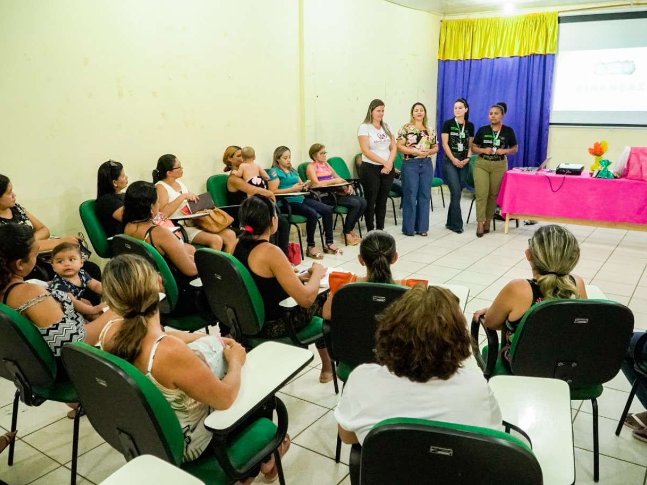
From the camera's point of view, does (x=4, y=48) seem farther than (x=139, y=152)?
No

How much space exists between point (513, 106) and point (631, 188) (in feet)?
9.35

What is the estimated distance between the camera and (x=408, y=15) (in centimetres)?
739

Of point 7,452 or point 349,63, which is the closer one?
point 7,452

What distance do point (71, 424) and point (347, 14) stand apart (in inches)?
209

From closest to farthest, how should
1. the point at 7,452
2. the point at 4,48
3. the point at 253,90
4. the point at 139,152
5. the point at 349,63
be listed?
the point at 7,452 < the point at 4,48 < the point at 139,152 < the point at 253,90 < the point at 349,63

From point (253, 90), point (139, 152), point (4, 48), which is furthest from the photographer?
point (253, 90)

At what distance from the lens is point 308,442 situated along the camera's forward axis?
2.36m

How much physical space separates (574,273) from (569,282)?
2907mm

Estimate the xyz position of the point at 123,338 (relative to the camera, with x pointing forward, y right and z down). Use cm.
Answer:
(153, -57, 27)

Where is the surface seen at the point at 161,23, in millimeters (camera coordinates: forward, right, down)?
(4381, -1312, -1777)

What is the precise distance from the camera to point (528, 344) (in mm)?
1953

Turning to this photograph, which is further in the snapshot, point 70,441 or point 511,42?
point 511,42

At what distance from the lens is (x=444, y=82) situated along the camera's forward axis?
827 cm

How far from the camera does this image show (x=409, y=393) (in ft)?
4.22

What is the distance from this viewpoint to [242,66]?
5.15 m

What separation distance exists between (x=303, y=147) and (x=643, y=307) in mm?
3645

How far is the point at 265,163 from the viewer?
18.4ft

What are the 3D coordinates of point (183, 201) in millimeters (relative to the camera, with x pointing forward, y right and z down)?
(4301, -1110, -323)

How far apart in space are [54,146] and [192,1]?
1.75 metres

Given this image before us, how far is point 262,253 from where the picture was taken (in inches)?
95.3

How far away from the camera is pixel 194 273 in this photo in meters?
2.94

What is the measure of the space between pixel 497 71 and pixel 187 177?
5.12m
